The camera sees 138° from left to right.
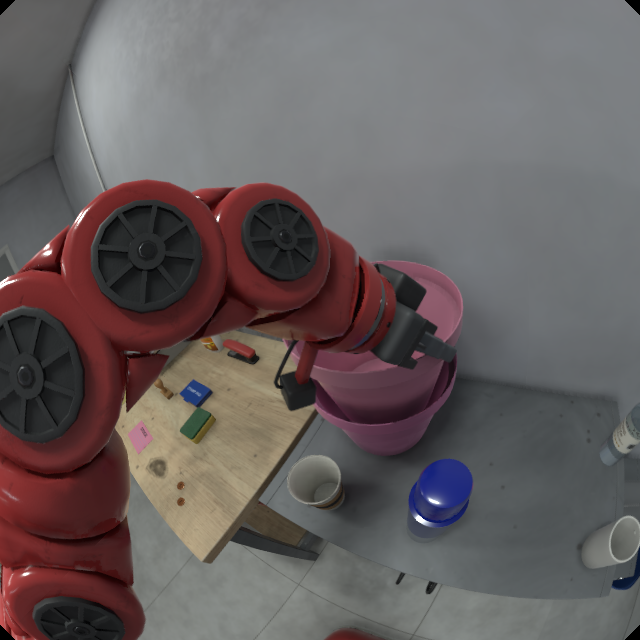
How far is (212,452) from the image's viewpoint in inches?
22.88

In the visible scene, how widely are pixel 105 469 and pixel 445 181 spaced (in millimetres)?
477

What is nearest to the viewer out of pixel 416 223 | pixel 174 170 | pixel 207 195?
pixel 207 195

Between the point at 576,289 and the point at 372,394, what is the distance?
0.41m

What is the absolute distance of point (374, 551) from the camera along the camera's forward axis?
328mm

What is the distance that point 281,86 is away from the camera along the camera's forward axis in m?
0.35

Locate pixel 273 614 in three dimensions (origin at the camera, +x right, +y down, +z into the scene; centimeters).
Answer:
(-22.0, 139.0, 68.3)

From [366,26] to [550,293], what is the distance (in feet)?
1.76

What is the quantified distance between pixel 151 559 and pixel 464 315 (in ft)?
6.74

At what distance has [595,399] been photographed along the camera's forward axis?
0.36m

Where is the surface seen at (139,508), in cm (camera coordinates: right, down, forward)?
(-128.2, 133.8, 124.4)

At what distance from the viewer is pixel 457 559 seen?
269 mm

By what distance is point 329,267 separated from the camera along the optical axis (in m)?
0.14

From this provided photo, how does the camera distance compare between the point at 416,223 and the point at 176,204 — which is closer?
the point at 176,204

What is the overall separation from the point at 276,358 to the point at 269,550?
643 millimetres

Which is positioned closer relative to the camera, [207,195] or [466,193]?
[207,195]

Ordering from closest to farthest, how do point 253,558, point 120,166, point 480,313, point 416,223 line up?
point 416,223, point 480,313, point 120,166, point 253,558

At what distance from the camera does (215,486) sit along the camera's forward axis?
0.50m

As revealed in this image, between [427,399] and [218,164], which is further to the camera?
[218,164]

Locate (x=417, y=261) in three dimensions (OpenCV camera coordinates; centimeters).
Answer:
(18.1, -10.8, 46.4)

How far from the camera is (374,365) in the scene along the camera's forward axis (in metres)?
0.54

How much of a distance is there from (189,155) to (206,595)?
192.9 cm

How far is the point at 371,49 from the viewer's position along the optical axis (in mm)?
250
